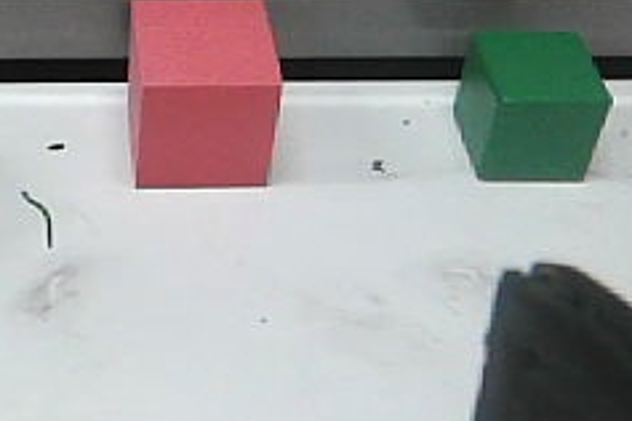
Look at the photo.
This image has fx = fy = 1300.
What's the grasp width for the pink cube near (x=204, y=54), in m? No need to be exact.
0.06 meters
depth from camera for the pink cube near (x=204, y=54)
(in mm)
The depth is 554 millimeters.
